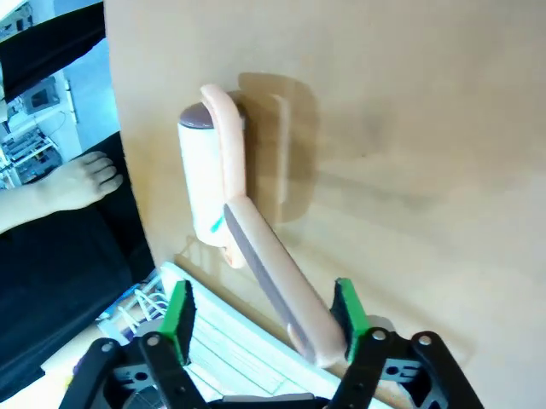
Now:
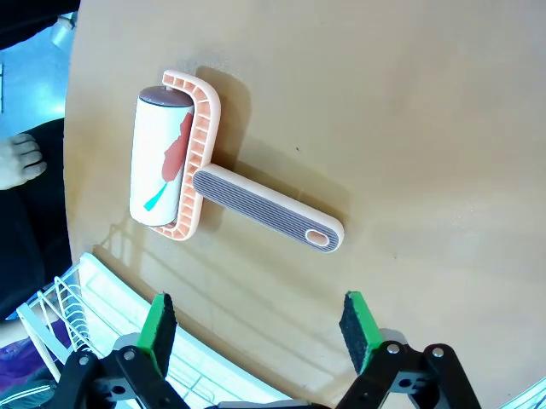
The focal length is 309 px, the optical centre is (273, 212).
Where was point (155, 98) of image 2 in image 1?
[195, 120]
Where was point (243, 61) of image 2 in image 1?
[282, 60]
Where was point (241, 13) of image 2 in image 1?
[267, 3]
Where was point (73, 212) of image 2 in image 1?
[149, 224]
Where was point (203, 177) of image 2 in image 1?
moved
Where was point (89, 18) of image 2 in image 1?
[116, 37]
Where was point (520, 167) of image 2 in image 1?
out of view
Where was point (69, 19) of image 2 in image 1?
hidden
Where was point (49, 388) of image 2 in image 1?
hidden
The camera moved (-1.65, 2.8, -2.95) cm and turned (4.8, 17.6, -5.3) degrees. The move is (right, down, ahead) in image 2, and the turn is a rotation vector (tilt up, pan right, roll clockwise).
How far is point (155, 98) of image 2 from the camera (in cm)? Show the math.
Match in image 1: (195, 120)
Lens distortion: too large to triangulate
Estimated depth: about 19.2 cm
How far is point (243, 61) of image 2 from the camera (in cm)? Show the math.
Match in image 1: (282, 60)
Lens distortion: too large to triangulate
Estimated depth: about 18.9 cm
